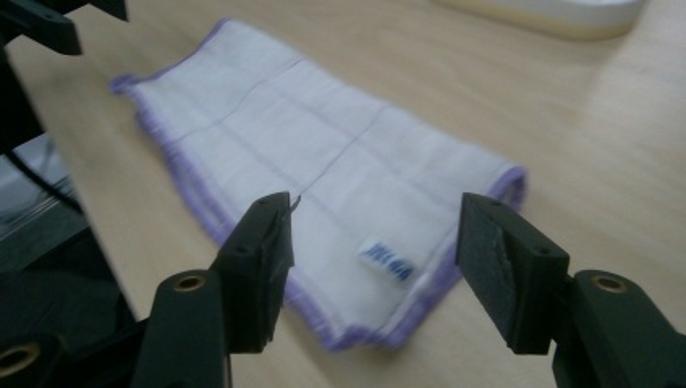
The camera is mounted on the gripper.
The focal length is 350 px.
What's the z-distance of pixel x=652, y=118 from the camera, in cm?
19.8

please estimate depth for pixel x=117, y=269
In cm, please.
19.9

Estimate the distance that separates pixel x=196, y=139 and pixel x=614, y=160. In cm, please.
25.1

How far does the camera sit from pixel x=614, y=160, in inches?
7.3

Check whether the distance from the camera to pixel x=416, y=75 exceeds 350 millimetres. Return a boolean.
False

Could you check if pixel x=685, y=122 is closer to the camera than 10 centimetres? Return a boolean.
False

